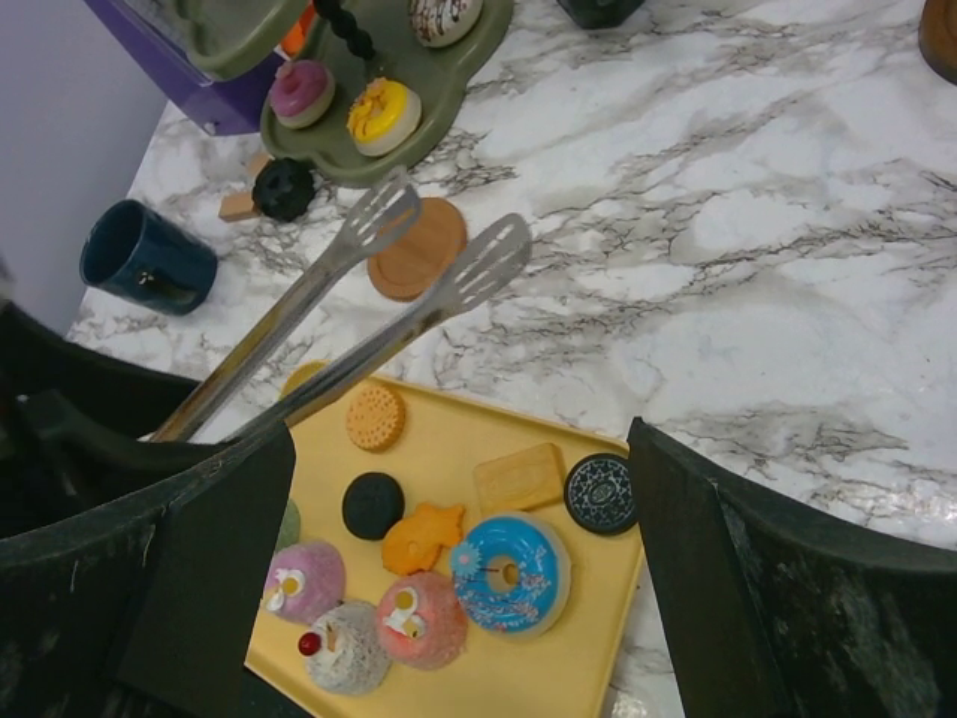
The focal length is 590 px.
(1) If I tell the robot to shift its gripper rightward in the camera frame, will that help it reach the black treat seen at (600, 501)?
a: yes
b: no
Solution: a: yes
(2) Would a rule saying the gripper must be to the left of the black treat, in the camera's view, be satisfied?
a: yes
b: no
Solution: a: yes
